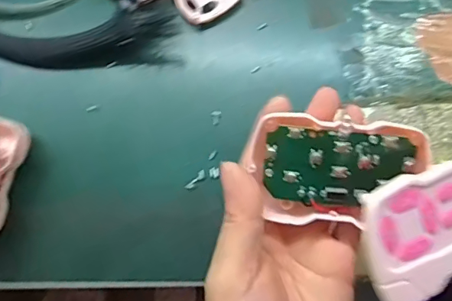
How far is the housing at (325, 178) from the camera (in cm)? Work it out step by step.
Edges: (244, 153), (431, 163)
True size ≈ 9.5 cm
Size in pixels = √((431 - 244)² + (163 - 153)²) = 187 px
Focal length ≈ 450 px
Depth = focal length × true size / size in pixels = 450 × 9.5 / 187 = 22.9 cm
